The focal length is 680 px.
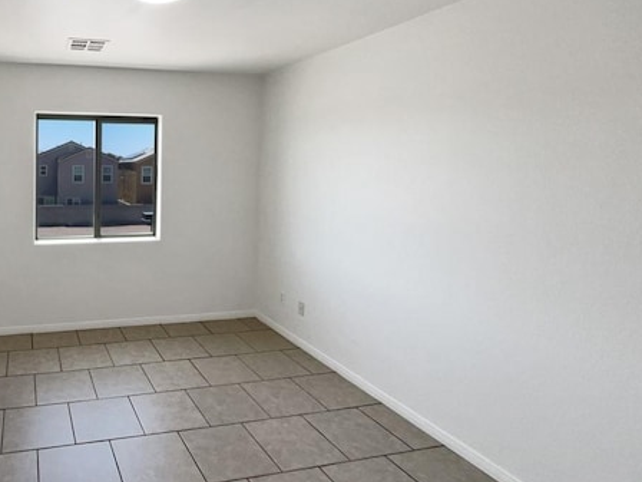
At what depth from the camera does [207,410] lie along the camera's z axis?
13.3 feet

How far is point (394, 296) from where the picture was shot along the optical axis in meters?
4.11

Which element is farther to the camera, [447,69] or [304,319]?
[304,319]

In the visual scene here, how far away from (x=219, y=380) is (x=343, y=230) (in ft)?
4.36

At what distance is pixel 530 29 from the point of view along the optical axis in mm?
2971

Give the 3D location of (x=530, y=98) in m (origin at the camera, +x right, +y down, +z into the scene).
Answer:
(0.92, -0.63, 3.00)

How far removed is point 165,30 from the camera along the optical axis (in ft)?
13.6

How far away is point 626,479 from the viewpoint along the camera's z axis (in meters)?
2.56

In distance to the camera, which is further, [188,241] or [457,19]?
[188,241]

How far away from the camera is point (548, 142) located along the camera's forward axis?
291cm

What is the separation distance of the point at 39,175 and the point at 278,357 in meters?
2.61

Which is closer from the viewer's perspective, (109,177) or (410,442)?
(410,442)

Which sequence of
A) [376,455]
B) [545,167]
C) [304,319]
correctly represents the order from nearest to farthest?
[545,167]
[376,455]
[304,319]

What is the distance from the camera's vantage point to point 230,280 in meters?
6.40

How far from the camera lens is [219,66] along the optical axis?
5.60 meters

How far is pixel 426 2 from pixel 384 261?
1.55m

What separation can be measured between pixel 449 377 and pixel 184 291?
3291 mm

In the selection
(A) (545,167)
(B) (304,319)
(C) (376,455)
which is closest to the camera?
(A) (545,167)

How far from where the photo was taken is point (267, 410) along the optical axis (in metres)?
4.10

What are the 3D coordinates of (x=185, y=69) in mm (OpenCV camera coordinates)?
(-1158, -1464, 5815)

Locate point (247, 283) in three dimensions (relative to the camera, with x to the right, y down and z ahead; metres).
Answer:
(-0.70, 0.40, 6.46)

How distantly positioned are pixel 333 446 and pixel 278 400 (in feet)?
2.47

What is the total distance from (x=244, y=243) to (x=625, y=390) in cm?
429
